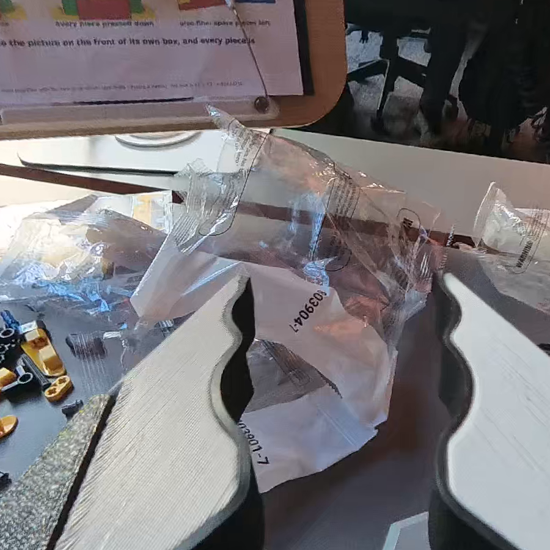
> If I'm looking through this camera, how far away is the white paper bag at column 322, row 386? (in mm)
around 269 millimetres
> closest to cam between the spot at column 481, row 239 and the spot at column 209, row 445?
the spot at column 209, row 445
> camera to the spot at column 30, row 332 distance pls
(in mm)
around 314 millimetres
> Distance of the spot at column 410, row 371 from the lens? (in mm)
around 276 millimetres
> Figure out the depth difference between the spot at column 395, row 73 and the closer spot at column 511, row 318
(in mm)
around 2045 millimetres
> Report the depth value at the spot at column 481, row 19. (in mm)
around 1386 millimetres
